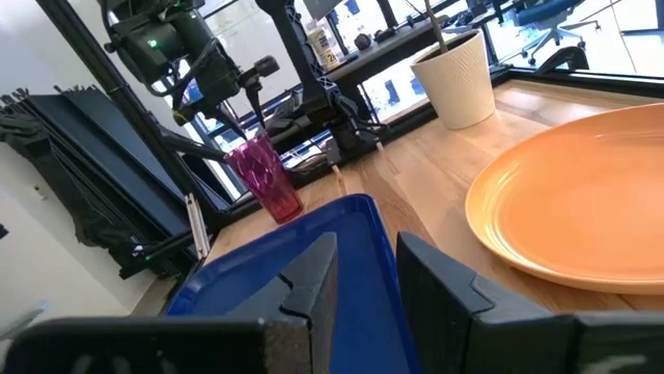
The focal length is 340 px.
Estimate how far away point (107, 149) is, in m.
2.682
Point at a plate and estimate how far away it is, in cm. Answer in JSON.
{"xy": [565, 196], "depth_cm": 33.8}
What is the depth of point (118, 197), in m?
2.585
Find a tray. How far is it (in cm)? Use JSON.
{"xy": [371, 349], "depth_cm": 29.9}
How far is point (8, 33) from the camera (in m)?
2.596
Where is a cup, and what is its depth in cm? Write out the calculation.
Pixel: (254, 161)
Edges: (250, 190), (285, 171)
Size in the image = sqrt((285 - 250)^2 + (190 - 171)^2) = 40 px
Physical size ≈ 7.2 cm
Distance = focal length * physical size / size in the image = 340 * 7.2 / 40 = 61.2 cm
